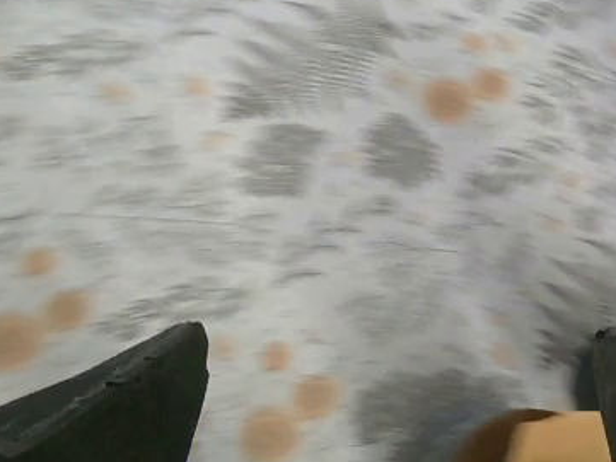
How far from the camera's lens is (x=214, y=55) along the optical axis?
0.522 meters

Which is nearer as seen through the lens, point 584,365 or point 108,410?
point 108,410

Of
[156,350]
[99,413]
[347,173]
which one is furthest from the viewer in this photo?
[347,173]

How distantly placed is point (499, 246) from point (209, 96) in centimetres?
24.6

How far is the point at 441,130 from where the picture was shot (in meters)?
0.519

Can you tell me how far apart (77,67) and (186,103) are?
8.1cm

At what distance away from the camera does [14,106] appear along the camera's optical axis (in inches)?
19.87

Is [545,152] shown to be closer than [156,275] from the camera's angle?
No

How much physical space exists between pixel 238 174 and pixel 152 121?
0.073m

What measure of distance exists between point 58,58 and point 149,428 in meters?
0.452

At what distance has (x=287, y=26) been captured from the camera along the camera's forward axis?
0.532 metres

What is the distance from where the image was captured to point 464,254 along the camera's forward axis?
1.628 feet

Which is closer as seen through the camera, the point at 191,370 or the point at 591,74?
the point at 191,370

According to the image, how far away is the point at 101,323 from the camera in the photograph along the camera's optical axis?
0.472 m

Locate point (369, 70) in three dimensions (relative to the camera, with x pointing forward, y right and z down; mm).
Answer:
(527, 49, -126)

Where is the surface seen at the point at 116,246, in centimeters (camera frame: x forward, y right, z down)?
(48.5, -13.1, 1.1)

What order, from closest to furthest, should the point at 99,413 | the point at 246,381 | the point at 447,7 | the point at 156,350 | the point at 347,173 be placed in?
the point at 99,413 < the point at 156,350 < the point at 246,381 < the point at 347,173 < the point at 447,7

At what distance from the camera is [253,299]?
481mm

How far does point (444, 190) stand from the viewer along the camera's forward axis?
19.97 inches

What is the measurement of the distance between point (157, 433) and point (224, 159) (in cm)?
39.2

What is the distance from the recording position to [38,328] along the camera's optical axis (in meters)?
0.470

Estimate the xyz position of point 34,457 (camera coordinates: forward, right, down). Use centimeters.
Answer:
(8.5, -3.3, 2.8)

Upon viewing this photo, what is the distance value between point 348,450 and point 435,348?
9.5cm
